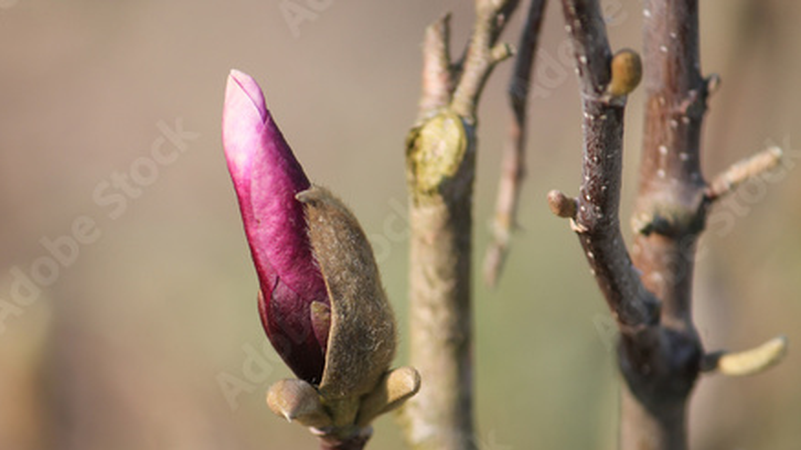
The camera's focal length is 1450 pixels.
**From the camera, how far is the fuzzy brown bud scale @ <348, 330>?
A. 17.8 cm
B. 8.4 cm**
A.

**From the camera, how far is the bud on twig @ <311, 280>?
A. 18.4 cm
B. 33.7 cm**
A.

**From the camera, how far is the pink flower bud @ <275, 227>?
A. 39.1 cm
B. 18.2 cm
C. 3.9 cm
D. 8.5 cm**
B.

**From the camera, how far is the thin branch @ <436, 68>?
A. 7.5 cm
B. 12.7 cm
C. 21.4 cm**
C.

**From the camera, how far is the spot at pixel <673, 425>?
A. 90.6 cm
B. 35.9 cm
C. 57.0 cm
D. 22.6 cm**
D.

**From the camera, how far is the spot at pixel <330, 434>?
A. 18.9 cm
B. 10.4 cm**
A.

